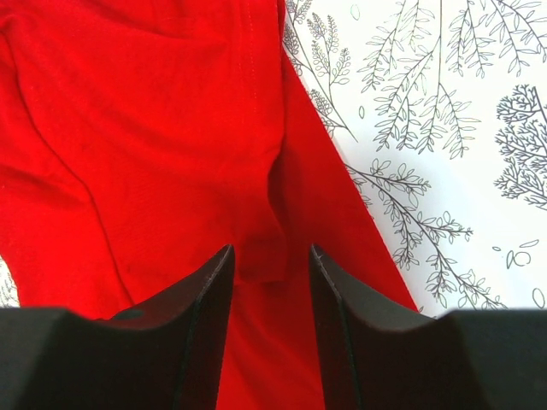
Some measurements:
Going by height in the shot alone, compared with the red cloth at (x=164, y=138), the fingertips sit lower.
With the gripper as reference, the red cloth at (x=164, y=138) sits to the left.
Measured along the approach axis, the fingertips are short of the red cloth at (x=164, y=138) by 5.8 centimetres.
